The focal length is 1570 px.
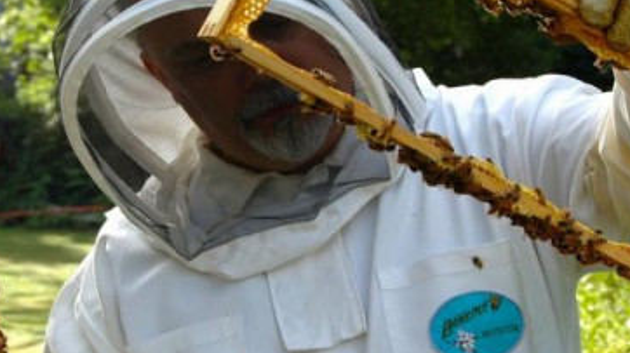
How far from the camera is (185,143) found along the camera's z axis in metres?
3.75

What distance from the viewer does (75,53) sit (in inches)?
131

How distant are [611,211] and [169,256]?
97 cm

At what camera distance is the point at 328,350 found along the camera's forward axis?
10.7ft

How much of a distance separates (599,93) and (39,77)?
22.1 metres

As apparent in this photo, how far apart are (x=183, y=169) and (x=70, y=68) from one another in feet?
1.58

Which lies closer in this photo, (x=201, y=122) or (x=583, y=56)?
(x=201, y=122)

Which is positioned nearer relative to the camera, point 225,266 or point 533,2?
point 533,2

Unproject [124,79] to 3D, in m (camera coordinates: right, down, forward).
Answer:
(-0.45, -0.23, 3.72)

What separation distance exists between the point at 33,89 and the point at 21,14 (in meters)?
1.32

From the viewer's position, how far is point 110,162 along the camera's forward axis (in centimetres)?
361

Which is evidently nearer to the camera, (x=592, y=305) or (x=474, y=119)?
(x=474, y=119)

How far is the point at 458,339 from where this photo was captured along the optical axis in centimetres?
325

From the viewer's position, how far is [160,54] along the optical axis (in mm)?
3489

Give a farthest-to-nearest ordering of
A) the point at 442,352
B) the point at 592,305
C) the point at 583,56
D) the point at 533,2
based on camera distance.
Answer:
the point at 583,56
the point at 592,305
the point at 442,352
the point at 533,2

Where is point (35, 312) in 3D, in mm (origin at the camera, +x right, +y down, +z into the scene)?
(-2528, 1229, 14143)

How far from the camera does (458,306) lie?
3278 mm

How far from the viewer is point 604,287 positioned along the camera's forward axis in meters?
9.03

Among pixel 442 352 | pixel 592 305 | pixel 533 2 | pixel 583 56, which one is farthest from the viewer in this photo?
pixel 583 56

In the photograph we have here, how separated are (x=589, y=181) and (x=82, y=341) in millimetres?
1203

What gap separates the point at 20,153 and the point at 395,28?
11816 mm

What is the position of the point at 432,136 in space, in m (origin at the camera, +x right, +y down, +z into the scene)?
(0.19, -0.06, 2.51)

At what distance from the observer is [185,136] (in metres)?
3.80
